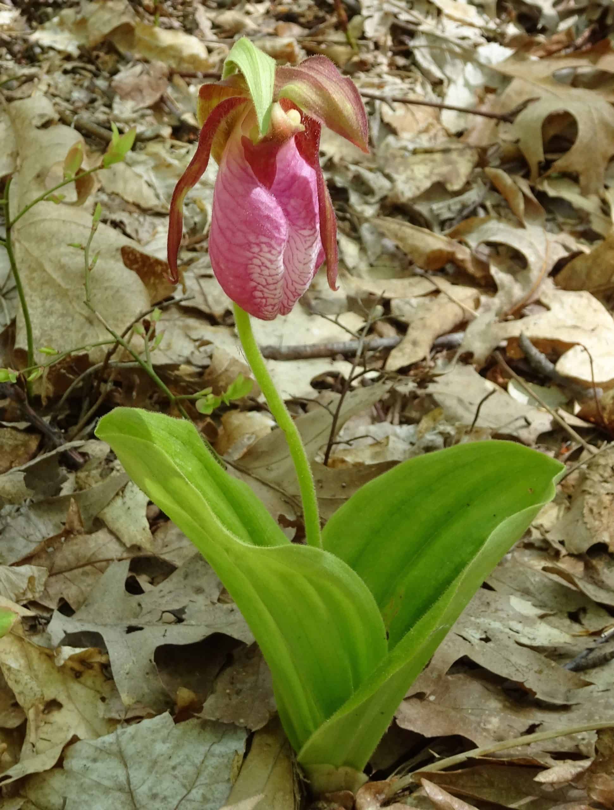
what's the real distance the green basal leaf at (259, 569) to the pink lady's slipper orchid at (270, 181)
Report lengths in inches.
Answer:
approx 3.9 inches
